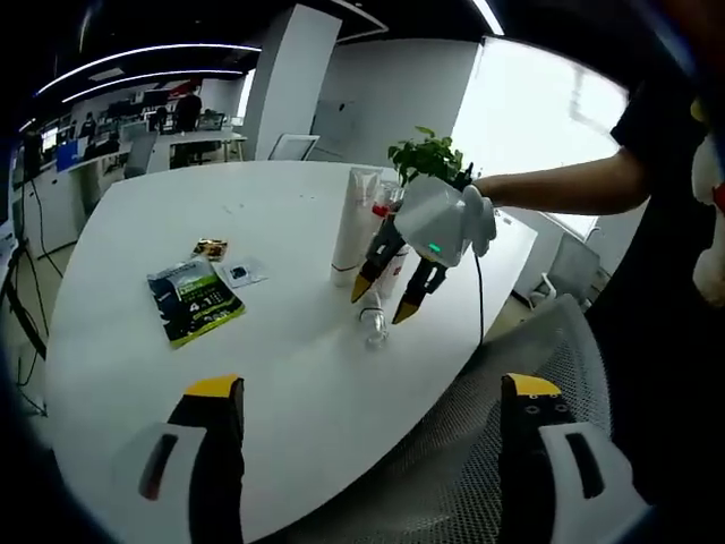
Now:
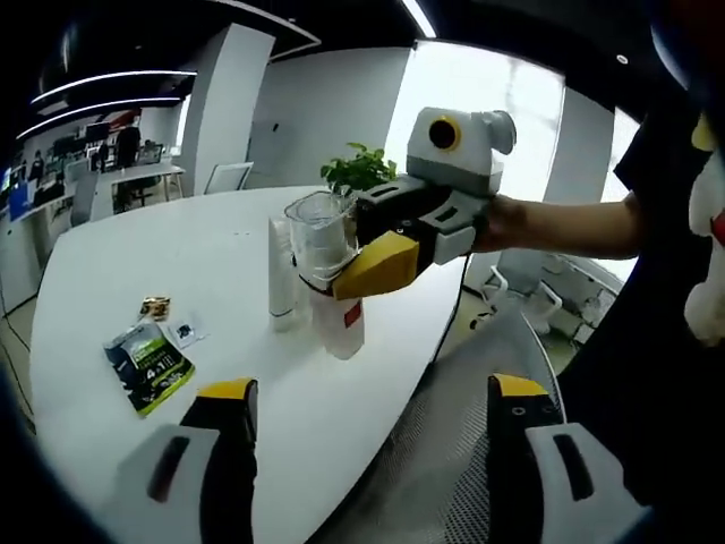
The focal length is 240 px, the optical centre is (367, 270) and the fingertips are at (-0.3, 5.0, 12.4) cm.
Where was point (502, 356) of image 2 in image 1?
[542, 350]
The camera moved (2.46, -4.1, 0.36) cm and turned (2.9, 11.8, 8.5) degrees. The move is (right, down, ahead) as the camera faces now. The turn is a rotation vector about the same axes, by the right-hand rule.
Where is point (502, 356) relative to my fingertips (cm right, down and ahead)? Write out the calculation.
Same point in image 1: (542, 350)
Lens distortion: too large to triangulate
Estimated depth ≈ 25.5 cm
Right of the camera ≈ 17.1 cm
Down from the camera ≈ 10.8 cm
From the fingertips = (right, down, depth) - fingertips = (17.1, 10.8, 25.5) - (-0.3, 5.0, 12.4) = (17.4, 5.8, 13.1) cm
Would the fingertips close on that exact spot? no
